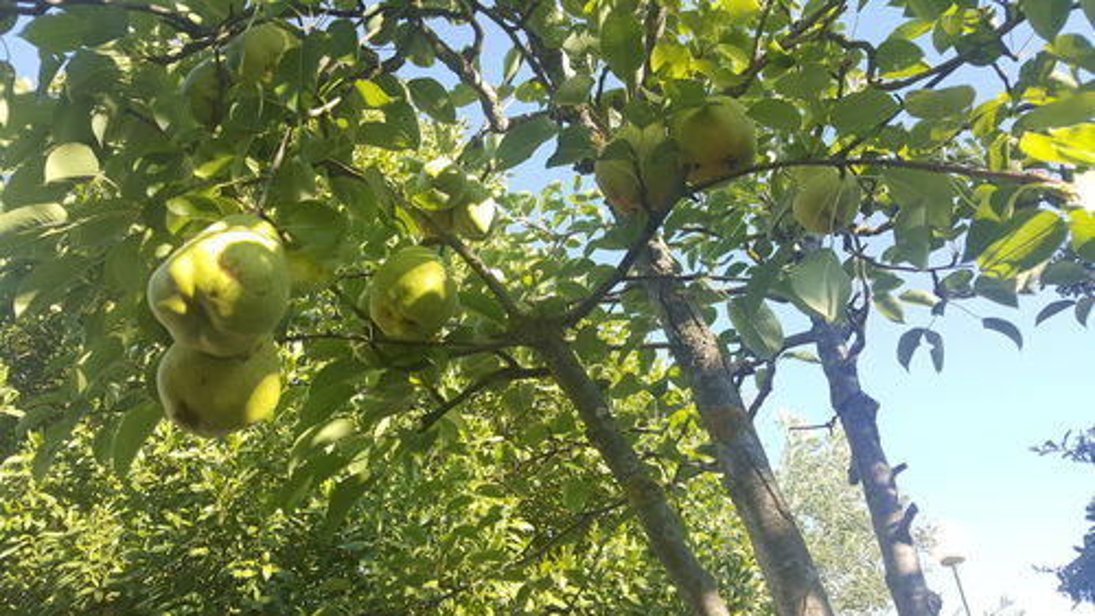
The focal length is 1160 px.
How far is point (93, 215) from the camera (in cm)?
83.1
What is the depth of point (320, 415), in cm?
94.0
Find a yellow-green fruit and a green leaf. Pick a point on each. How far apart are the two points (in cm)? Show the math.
Yellow-green fruit: pixel (224, 288), depth ≈ 69.8 cm
Green leaf: pixel (1023, 244), depth ≈ 79.1 cm
Offset across the image ≈ 52.1 cm
Depth offset = 79.1 - 69.8 = 9.3 cm
Distance = √(offset across the image² + depth offset²) = √(52.1² + 9.3²) = 52.9 cm
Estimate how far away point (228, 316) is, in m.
0.71
